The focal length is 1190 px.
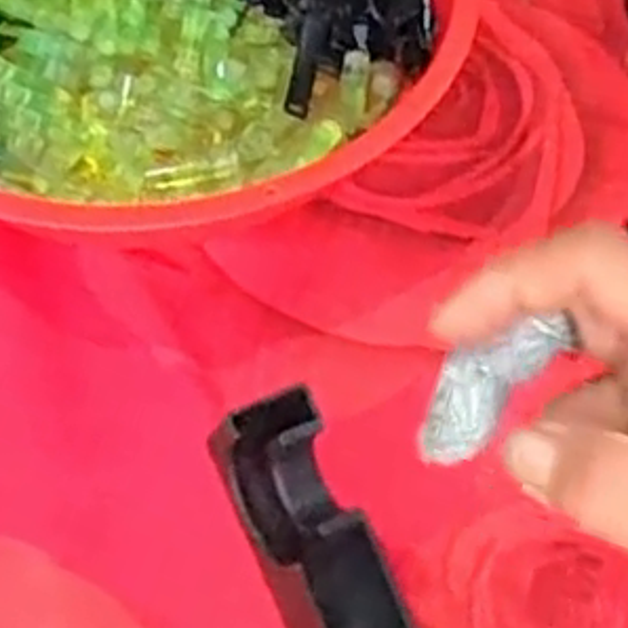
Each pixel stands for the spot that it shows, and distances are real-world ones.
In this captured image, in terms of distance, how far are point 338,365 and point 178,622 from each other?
109mm

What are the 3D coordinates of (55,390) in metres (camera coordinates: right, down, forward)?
(-0.091, 0.027, 0.419)

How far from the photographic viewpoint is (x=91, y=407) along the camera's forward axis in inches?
16.45

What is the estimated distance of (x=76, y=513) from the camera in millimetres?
396

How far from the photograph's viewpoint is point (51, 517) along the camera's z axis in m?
0.394

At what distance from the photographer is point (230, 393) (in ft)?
1.401

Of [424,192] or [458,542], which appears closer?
[458,542]

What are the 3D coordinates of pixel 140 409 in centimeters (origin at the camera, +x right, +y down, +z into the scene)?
(-6.1, 3.4, 41.9)

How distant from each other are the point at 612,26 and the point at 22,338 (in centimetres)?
30.8

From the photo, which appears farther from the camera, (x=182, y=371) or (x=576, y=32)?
(x=576, y=32)

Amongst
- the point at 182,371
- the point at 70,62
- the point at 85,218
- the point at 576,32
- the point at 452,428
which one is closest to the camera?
the point at 452,428

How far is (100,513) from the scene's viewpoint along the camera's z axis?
0.397m

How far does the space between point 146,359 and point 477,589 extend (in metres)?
0.140

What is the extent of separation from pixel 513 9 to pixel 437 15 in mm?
115

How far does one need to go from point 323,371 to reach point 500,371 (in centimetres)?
14.0

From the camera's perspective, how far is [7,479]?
0.400 m

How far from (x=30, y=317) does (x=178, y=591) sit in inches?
4.52

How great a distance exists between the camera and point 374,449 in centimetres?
41.5

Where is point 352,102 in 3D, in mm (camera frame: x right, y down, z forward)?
(15, -83, 468)

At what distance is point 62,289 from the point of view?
43.8 cm

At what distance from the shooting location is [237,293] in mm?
450

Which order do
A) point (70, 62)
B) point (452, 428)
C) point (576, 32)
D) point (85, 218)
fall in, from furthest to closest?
point (576, 32) → point (70, 62) → point (85, 218) → point (452, 428)

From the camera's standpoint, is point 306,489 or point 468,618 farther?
point 468,618
